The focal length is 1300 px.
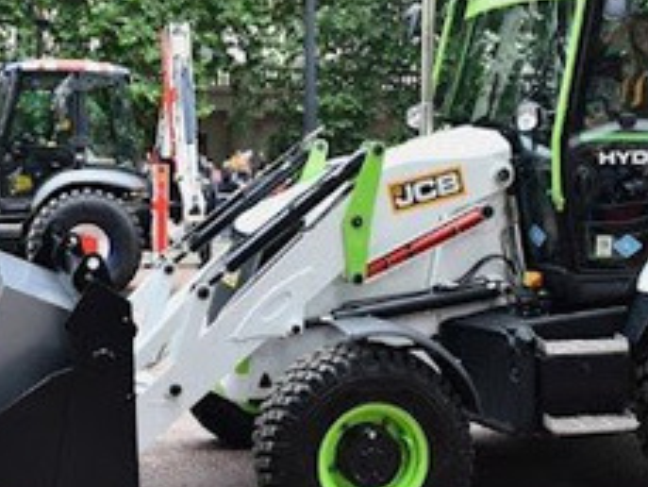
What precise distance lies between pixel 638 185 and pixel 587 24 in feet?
2.50

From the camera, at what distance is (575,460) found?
279 inches

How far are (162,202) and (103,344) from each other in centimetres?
1052

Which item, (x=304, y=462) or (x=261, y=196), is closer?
(x=304, y=462)

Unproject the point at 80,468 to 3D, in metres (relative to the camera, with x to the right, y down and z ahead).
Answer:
(-0.91, 0.84, 4.91)

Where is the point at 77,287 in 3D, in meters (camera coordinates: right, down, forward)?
(-0.99, 0.18, 5.20)

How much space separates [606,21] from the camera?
225 inches

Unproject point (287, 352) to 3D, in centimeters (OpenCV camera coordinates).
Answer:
(-17, 48, 581)

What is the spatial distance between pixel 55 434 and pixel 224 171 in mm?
18873

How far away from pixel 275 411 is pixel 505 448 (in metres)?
2.45

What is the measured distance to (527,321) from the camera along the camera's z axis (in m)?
5.80

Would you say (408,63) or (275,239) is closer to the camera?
(275,239)

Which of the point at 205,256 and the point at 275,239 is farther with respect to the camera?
the point at 205,256

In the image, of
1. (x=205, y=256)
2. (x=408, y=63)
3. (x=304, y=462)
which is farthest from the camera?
(x=408, y=63)

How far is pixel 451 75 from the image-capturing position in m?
6.73

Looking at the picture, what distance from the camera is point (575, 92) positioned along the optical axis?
5.74 meters

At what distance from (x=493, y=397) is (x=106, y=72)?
1021 centimetres

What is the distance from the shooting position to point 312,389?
514 cm

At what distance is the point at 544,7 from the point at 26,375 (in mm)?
2877

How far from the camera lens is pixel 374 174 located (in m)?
5.69

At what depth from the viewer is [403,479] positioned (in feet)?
17.6

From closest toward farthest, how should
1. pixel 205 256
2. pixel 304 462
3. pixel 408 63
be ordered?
1. pixel 304 462
2. pixel 205 256
3. pixel 408 63

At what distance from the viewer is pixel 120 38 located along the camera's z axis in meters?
23.9
